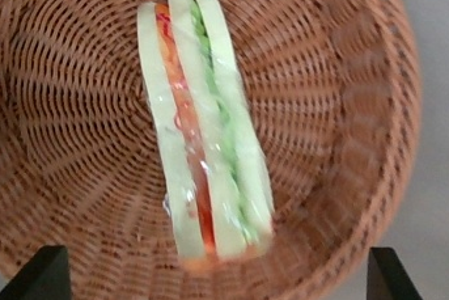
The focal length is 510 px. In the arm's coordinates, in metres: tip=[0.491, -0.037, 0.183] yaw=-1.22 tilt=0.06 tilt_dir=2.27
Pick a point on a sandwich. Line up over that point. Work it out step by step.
Sandwich: pixel (203, 129)
Going straight down, the gripper lands at: (245, 163)
Offset right in the picture: about -0.020 m
Offset up in the picture: about 0.017 m
Picture right, in the arm's axes = (cos(yaw), sin(yaw)) = (cos(-1.22), sin(-1.22)) = (0.344, -0.939)
Picture up, in the arm's axes = (-sin(yaw), cos(yaw)) = (0.939, 0.344)
Move = offset right * picture right + offset up * picture up = -0.020 * (0.344, -0.939) + 0.017 * (0.939, 0.344) = (0.009, 0.025) m
New position = tip + move = (0.491, -0.037) + (0.009, 0.025) = (0.500, -0.012) m
Distance to move = sqrt(0.009^2 + 0.025^2) = 0.027 m
Lined up before the move (within 0.02 m)? 0.027 >= 0.02, so no
